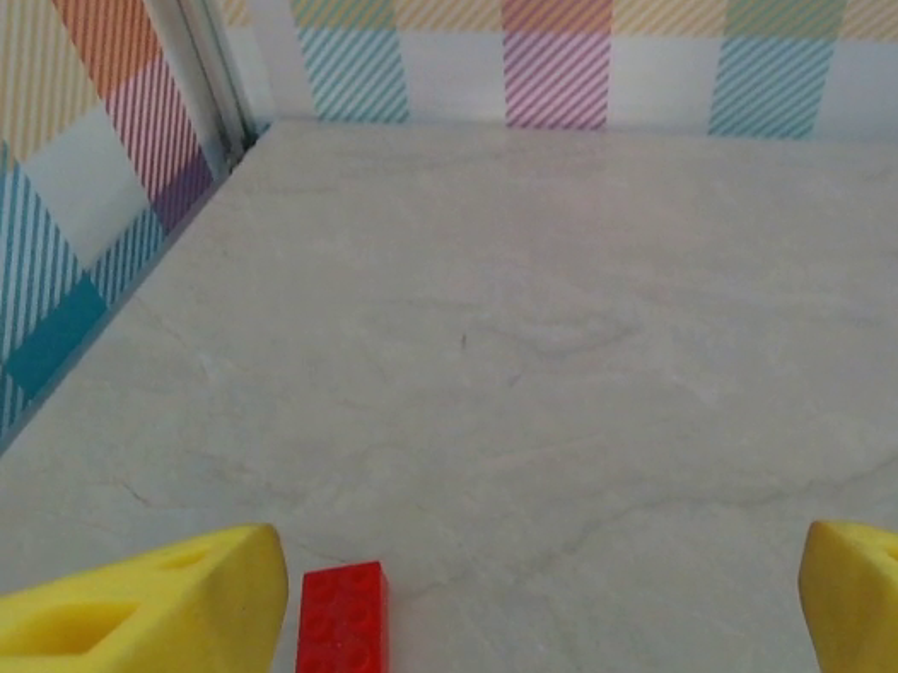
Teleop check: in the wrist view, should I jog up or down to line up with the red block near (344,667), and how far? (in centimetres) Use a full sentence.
In the gripper's frame, the red block near (344,667) sits relative to its pointing line, up or down, at 15.3 cm down.
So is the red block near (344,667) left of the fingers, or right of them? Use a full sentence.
To line up with the red block near (344,667), the gripper must shift left.
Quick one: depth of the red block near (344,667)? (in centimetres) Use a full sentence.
In this image, the depth of the red block near (344,667) is roughly 24.3 cm.
